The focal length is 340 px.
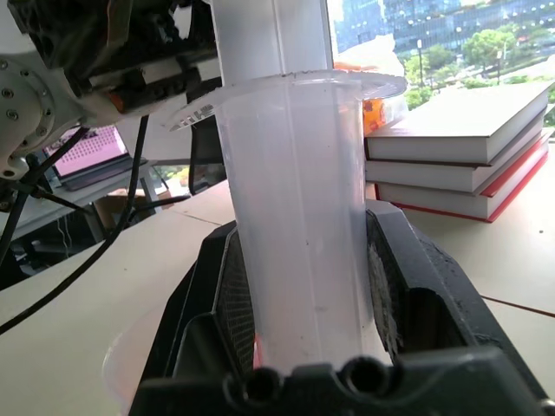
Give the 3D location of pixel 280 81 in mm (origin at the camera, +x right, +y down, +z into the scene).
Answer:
(2, -27, 72)

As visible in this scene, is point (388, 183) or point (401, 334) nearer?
point (401, 334)

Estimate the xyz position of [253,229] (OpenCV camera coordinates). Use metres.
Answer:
(-0.005, 0.005, 0.084)

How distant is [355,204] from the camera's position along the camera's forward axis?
0.082 meters

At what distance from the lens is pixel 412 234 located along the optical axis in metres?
0.076

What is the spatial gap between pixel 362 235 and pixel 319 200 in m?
0.015

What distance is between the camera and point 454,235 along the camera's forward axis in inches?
14.88

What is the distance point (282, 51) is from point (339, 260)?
0.051 metres

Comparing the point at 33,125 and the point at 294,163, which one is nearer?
the point at 294,163

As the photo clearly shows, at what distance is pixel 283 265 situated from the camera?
0.083 metres

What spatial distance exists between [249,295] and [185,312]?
0.102 feet

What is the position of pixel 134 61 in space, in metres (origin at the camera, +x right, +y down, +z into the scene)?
(-0.057, -0.060, 0.140)

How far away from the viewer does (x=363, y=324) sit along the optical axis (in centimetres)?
8.9

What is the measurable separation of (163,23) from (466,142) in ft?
1.095

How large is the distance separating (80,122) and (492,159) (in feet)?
1.280

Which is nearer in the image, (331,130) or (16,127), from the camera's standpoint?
(331,130)

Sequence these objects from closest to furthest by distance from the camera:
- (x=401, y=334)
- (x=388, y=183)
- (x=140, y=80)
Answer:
(x=401, y=334)
(x=140, y=80)
(x=388, y=183)

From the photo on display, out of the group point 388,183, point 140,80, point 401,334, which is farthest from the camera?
point 388,183

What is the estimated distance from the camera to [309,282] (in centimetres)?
8.4

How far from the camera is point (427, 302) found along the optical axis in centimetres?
6.2

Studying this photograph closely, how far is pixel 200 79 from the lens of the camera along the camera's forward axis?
6.72 inches

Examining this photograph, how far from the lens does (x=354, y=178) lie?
0.081 m

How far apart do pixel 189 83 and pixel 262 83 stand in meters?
0.106
